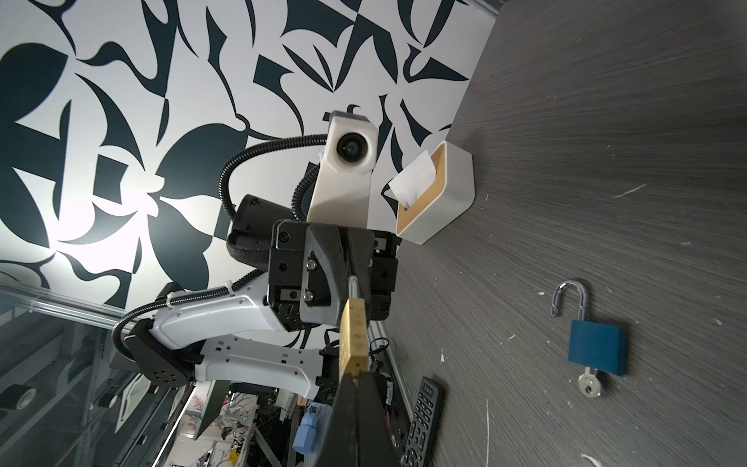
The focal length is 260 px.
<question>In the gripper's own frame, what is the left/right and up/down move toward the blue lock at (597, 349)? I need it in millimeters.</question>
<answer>Shift 198 mm right and 84 mm down.</answer>
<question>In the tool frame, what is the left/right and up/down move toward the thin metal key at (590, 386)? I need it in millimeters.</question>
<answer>You'd move 193 mm right and 111 mm down.</answer>
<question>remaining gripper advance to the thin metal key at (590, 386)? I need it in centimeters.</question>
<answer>7.6 cm in the pointing direction.</answer>
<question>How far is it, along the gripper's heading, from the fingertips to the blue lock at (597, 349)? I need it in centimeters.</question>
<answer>About 8.7 cm.</answer>
